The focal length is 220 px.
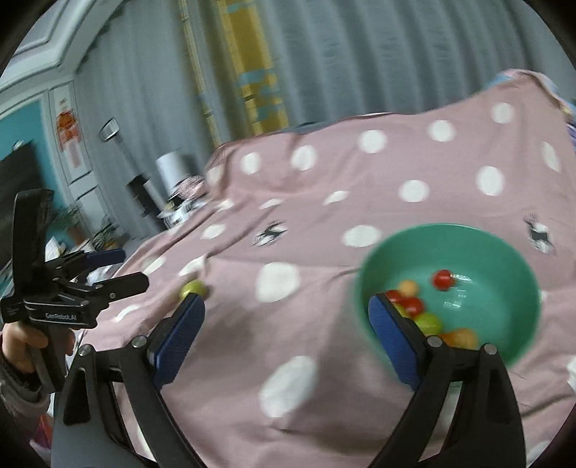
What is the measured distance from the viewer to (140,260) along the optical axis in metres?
0.515

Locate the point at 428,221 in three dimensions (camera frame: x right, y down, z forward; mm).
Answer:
(269, -26, 366)

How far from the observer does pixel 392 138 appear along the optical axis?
49.5cm

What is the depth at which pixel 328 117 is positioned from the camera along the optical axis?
2.952ft

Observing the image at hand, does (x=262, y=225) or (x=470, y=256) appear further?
(x=262, y=225)

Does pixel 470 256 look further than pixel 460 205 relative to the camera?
No

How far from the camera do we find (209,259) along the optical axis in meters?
0.407

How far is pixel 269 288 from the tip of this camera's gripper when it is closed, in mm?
204

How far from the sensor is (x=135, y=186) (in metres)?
1.203

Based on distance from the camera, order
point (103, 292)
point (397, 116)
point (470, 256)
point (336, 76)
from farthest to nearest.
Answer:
1. point (336, 76)
2. point (397, 116)
3. point (470, 256)
4. point (103, 292)

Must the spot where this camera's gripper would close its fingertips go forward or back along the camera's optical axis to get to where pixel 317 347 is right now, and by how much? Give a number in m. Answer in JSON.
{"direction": "forward", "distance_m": 0.065}

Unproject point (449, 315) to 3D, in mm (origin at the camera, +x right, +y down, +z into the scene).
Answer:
(192, 96, 202)

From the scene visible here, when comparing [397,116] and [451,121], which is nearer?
[451,121]

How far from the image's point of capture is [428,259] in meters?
0.253

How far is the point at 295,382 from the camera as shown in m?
0.169

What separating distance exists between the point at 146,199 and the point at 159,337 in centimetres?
154.6

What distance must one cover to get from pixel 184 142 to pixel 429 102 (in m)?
1.389

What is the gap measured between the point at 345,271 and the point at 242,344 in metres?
0.161

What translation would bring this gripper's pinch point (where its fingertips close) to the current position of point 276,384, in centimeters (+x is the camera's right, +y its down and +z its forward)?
(-1.4, 11.2, 5.4)

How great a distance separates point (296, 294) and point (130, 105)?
1.864 m

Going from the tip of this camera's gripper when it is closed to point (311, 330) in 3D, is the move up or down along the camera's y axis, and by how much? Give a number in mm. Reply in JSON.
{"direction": "down", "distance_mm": 69}

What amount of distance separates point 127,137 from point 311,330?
194.5cm

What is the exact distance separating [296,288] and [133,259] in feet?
1.678

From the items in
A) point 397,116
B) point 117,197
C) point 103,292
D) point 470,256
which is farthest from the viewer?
point 117,197

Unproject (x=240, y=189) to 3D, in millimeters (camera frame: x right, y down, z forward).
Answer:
(-166, -154, 728)

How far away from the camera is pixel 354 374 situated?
18.1 cm

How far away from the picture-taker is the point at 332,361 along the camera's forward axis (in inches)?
7.32
